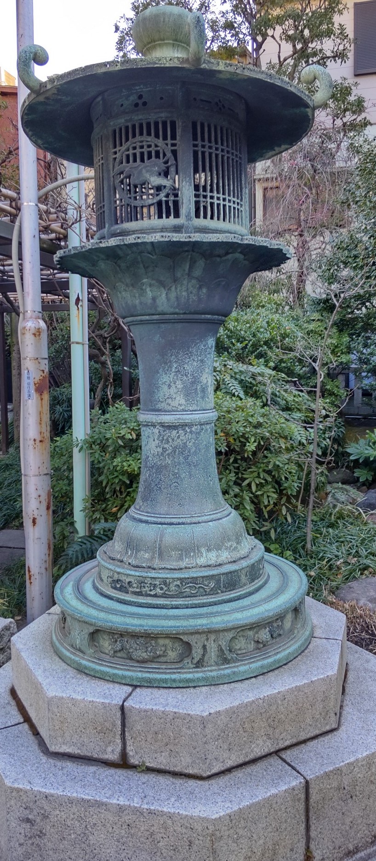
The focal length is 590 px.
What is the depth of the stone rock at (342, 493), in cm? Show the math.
Endpoints: (327, 494), (363, 494)
True size: about 33.3 cm
Apparent size = 363 - 327 = 36 px
Distance from the camera = focal length * true size / apparent size = 590 * 33.3 / 36 = 545.8 cm
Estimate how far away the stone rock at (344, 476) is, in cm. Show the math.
Endpoints: (327, 477), (357, 479)
True size: about 32.2 cm
Apparent size = sqrt((357 - 327)^2 + (479 - 477)^2) = 30 px
Distance from the camera = focal length * true size / apparent size = 590 * 32.2 / 30 = 633.3 cm
